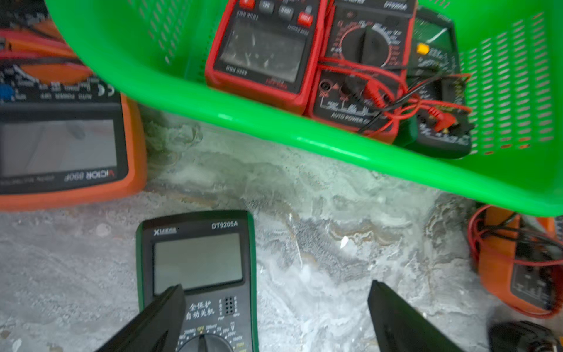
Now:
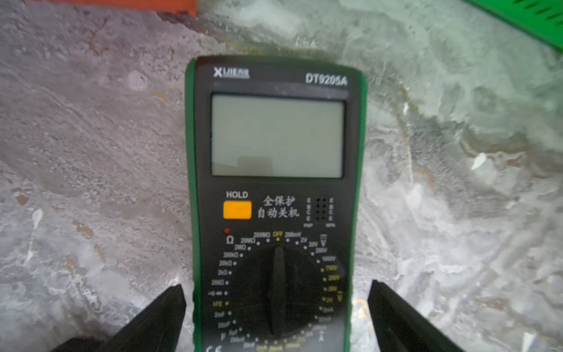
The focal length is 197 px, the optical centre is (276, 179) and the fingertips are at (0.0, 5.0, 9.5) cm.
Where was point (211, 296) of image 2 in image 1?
out of view
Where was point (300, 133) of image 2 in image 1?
[212, 257]
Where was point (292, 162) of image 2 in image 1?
[208, 277]
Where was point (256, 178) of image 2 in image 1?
[184, 292]
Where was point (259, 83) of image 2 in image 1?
[183, 234]
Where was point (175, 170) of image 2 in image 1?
[131, 287]
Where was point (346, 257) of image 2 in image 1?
[250, 334]
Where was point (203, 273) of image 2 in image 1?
out of view
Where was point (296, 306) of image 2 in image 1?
out of view
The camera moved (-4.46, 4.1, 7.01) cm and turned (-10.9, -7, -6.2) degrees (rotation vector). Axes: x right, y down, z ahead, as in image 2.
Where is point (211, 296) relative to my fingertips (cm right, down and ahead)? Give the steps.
Match in image 1: out of view, so can't triangulate
Depth ≈ 9.1 cm
Right of the camera ≈ -3.0 cm
Down from the camera ≈ 5.0 cm
Offset = (right, down, depth) - fingertips = (-3.0, 5.0, 9.1) - (0.0, 5.0, 9.5) = (-3.0, 0.0, -0.4) cm
If I closed now, would that point be between the fingertips? maybe
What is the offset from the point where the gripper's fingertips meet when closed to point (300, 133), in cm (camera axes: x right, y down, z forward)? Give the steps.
Match in image 1: (212, 257)
Lens distortion: small, but non-square pixels can throw off triangulation
Depth ≈ 9.2 cm
Right of the camera ≈ 1.1 cm
Down from the camera ≈ -2.0 cm
Offset = (right, down, depth) - fingertips = (1.1, -2.0, 9.2) - (0.0, 5.0, 9.5) = (1.1, -7.0, -0.3) cm
If I closed now, would that point be between the fingertips? no
